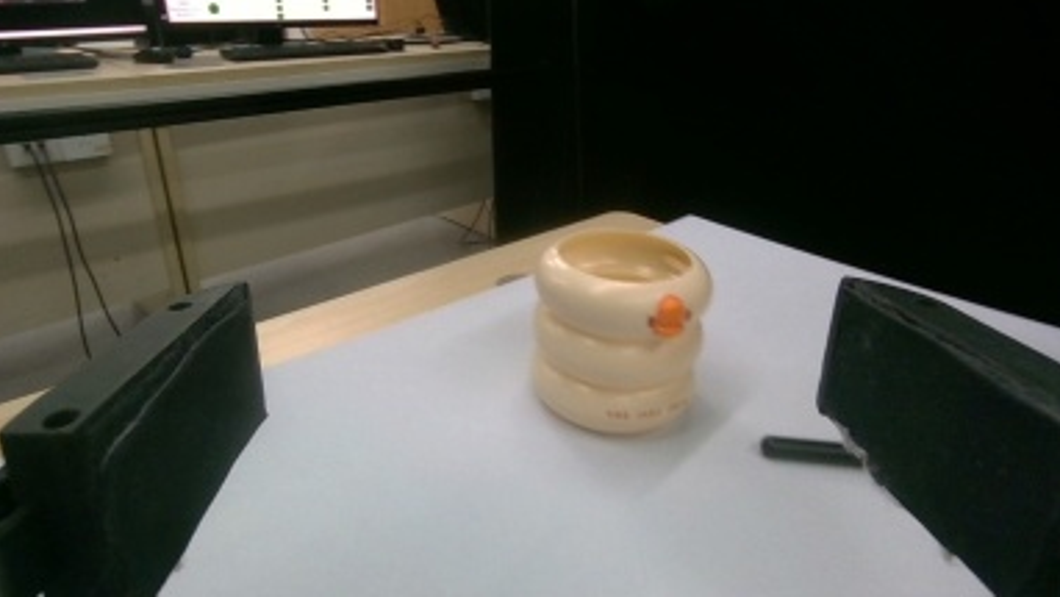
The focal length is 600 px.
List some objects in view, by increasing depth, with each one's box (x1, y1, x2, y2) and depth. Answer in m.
cream ribbed cup: [533, 230, 713, 433], 0.321 m
black marker pen: [760, 436, 863, 466], 0.336 m
white power outlet: [3, 133, 111, 169], 1.222 m
black keyboard: [219, 39, 400, 61], 1.702 m

